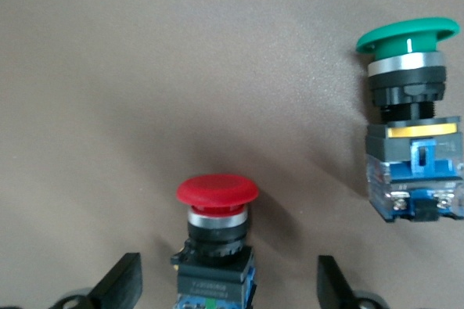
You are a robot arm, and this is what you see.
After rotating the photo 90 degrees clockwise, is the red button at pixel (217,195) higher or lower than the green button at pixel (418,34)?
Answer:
higher
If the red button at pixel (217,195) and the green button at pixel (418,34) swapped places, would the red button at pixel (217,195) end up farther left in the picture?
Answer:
no
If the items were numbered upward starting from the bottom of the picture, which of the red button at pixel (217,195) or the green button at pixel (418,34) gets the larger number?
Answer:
the green button
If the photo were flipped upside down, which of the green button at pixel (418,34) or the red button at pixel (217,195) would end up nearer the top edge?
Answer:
the red button
